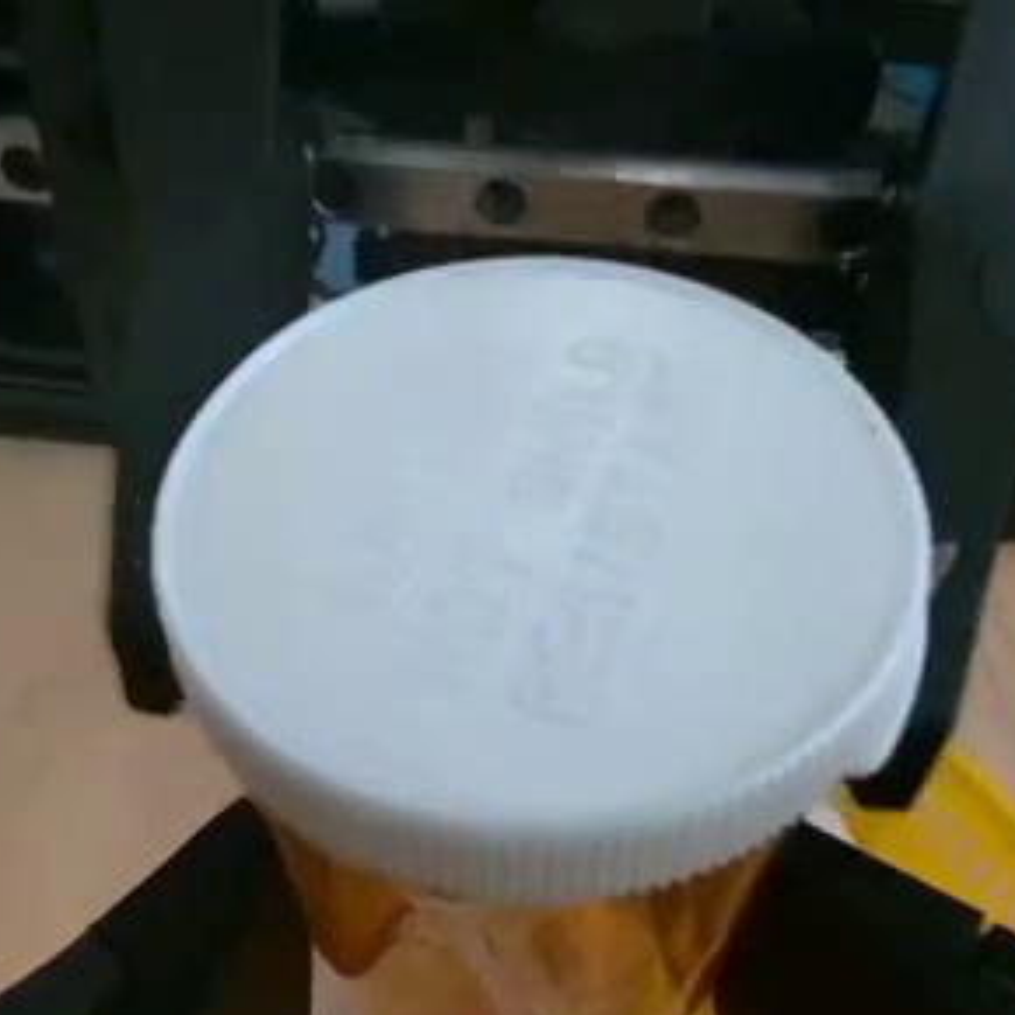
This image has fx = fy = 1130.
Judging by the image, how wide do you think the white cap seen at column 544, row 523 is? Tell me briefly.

Something like 4.3 cm.

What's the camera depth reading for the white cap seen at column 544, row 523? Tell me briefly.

Approximately 6.4 cm.

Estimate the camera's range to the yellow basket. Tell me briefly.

Around 28.1 cm.

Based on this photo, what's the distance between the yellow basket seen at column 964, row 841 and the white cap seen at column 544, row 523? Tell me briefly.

Best guess: 26.0 cm.

